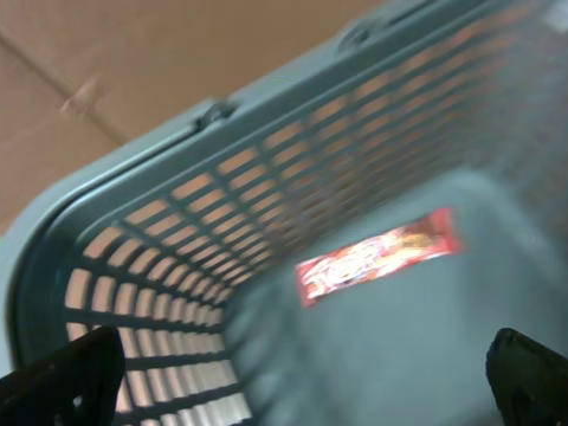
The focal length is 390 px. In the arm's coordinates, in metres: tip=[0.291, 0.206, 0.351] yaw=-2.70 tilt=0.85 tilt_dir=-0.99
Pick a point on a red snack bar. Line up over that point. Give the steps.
Red snack bar: at (423, 240)
Spot straight below the gripper: (350, 365)
Gap right in the image ≈ 0.084 m
Gap up in the image ≈ 0.128 m
Image right, in the arm's axes = (cos(yaw), sin(yaw)) = (cos(-2.70), sin(-2.70)) = (-0.904, -0.427)
Image up, in the arm's axes = (-sin(yaw), cos(yaw)) = (0.427, -0.904)
Move = gap right × image right + gap up × image up = 0.084 × (-0.904, -0.427) + 0.128 × (0.427, -0.904) = (-0.021, -0.152) m
New position = tip + move = (0.291, 0.206) + (-0.021, -0.152) = (0.270, 0.054) m
Length of the move = √((-0.021)² + (-0.152)²) = 0.153 m
Lined up before moving (within 0.02 m)? 0.153 ≥ 0.02, so no
